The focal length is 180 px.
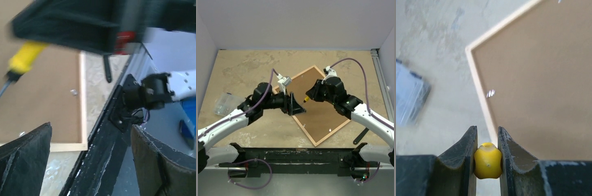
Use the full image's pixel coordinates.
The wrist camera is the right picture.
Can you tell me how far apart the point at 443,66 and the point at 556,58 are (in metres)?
0.285

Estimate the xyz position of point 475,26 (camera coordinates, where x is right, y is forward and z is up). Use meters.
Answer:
(-0.043, 0.416, 0.167)

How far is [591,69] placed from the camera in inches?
10.56

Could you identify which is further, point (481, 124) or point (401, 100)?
point (401, 100)

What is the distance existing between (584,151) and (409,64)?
20.18 inches

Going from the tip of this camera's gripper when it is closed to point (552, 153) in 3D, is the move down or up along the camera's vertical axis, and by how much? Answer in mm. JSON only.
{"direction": "down", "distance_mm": 60}

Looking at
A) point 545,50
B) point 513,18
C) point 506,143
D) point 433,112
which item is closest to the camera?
point 506,143

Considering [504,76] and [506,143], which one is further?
[504,76]

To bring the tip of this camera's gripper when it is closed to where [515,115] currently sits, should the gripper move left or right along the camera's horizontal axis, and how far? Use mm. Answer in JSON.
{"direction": "right", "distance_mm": 44}

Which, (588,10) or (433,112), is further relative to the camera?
(433,112)

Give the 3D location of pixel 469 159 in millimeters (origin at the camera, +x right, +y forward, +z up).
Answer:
(-11, 77, -27)

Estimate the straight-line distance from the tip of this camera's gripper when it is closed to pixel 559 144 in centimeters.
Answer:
17.5

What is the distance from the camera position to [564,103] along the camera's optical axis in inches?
11.10

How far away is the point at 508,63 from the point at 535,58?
2.10 inches

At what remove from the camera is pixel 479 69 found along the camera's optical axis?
385 mm

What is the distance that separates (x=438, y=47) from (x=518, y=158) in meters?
0.460

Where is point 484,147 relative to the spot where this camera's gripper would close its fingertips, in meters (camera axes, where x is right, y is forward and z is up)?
(-0.001, -0.049, 0.000)

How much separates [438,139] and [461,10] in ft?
1.076

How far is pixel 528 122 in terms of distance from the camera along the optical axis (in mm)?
309

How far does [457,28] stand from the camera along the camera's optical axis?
17.65 inches

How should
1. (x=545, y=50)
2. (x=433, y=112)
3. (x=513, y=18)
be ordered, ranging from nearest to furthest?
(x=545, y=50), (x=513, y=18), (x=433, y=112)

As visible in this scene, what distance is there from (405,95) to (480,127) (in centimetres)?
23.5

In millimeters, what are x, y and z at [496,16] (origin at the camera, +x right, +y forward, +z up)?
(6, 387, 176)

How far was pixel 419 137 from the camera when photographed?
1.532 feet

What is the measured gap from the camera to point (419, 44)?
0.523 meters

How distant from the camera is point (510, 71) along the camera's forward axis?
1.116ft

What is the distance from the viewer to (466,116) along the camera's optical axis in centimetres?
39.4
